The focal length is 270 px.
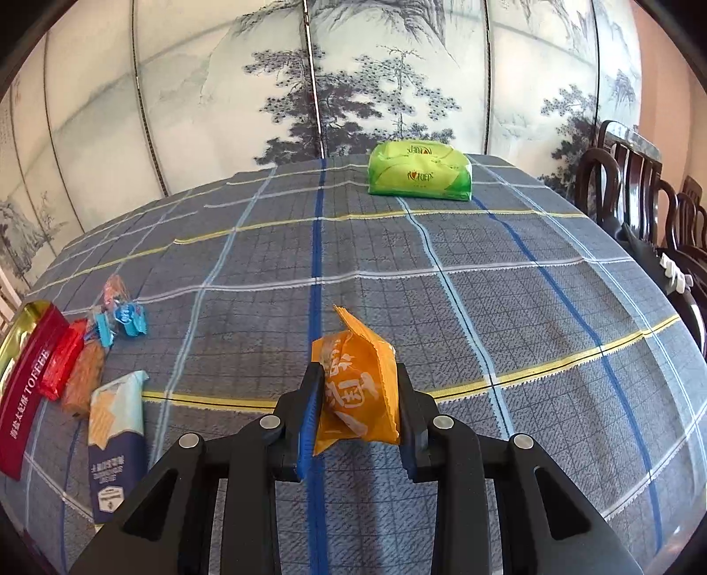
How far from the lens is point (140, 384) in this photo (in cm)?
14.6

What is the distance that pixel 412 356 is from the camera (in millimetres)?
160

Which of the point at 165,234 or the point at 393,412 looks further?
the point at 165,234

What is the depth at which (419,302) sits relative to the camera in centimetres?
19.4

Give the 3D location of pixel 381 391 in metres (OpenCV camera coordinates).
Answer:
(0.009, 0.032, 0.091)

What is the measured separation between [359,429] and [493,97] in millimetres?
883

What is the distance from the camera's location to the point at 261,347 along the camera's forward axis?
17.4 cm

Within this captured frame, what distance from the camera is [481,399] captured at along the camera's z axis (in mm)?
135

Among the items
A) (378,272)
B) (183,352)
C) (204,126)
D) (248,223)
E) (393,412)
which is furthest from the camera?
(204,126)

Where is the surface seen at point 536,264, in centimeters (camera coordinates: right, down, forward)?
(17.4, -3.4, 21.8)

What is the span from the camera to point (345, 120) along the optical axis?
0.58 m

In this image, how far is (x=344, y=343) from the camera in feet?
0.36

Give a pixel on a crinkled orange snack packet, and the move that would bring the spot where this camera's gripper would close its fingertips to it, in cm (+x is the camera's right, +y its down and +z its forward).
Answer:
(358, 394), offset (0.0, -0.2, -3.5)

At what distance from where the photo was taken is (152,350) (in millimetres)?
176

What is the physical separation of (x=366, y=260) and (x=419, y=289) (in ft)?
0.18

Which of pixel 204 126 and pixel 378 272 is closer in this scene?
pixel 378 272

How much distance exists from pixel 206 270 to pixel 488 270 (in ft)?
0.89

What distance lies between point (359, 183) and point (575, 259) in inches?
12.20
